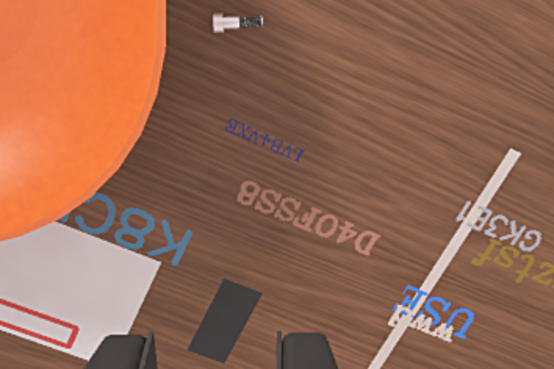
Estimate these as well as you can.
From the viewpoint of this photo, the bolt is 28.6 cm away.
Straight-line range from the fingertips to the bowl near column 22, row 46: 23.1 cm.
